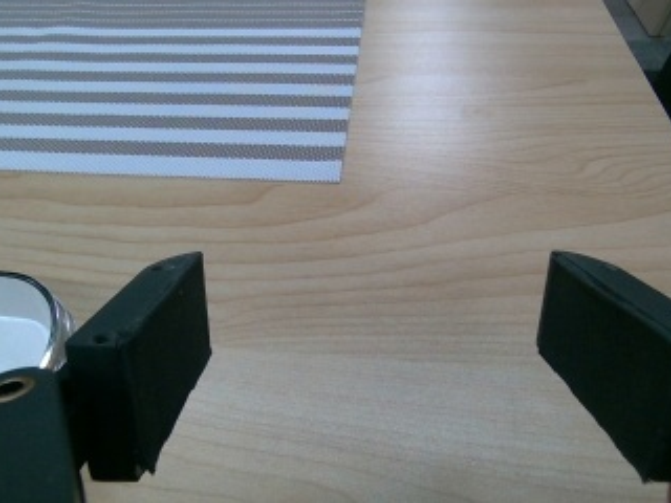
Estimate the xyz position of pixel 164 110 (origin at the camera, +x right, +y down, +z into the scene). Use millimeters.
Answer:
(-98, -82, 262)

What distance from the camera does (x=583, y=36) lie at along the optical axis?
11.40 inches

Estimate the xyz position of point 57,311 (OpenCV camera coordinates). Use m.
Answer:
(-0.089, 0.019, 0.145)

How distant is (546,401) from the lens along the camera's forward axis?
0.151m

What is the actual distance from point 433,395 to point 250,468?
0.064 meters

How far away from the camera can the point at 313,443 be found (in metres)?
0.146

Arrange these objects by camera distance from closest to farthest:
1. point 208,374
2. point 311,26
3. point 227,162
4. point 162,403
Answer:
1. point 162,403
2. point 208,374
3. point 227,162
4. point 311,26

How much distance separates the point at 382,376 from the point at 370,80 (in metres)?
0.184

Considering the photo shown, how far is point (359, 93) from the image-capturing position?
0.264 meters

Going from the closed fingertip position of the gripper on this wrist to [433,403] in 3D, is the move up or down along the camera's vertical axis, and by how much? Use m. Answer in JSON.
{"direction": "down", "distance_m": 0.044}

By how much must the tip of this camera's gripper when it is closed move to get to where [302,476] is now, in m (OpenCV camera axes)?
(-0.019, 0.063, 0.028)

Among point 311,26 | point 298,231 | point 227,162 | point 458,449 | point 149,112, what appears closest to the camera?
point 458,449

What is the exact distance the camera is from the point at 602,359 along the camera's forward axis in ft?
0.250

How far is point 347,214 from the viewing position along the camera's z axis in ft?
0.675

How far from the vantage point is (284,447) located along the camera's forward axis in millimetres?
146

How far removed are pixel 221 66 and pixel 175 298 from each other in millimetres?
248

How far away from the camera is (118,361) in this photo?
0.208 ft

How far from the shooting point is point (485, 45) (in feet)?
0.947

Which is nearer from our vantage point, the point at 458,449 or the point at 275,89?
the point at 458,449

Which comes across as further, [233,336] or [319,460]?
[233,336]

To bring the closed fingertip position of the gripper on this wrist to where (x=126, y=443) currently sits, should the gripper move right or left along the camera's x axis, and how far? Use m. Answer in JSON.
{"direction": "left", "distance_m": 0.040}

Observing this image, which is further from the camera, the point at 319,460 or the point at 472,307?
the point at 472,307

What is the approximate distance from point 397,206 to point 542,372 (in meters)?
0.091

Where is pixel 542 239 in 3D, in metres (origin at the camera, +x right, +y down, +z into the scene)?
(0.087, -0.005, 0.191)

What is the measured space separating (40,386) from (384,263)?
14.1 cm

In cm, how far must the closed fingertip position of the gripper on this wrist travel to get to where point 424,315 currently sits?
6.7

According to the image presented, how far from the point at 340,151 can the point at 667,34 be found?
1894 millimetres
